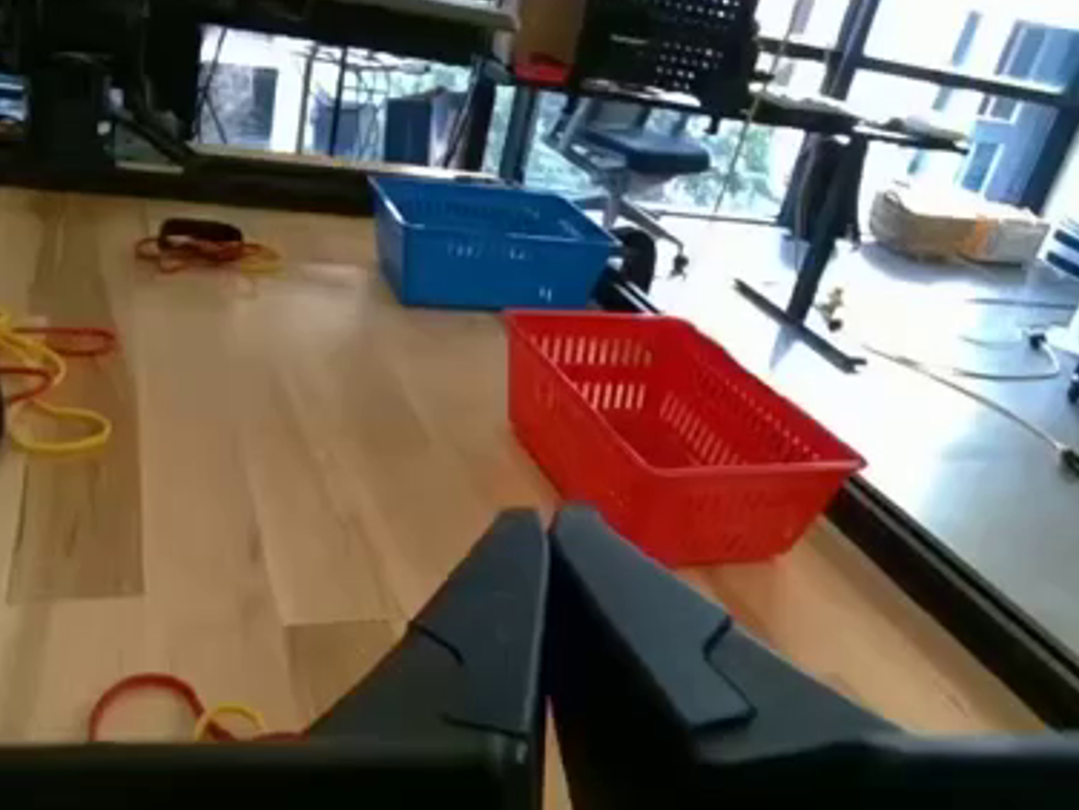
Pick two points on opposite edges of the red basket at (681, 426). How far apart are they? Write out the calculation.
True size ≈ 17.1 cm
Edges: (505, 315), (795, 541)
Size in the image = √((795 − 505)² + (541 − 315)²) = 368 px
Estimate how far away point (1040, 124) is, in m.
4.684
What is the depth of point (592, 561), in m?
0.087
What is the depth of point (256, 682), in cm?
29.4
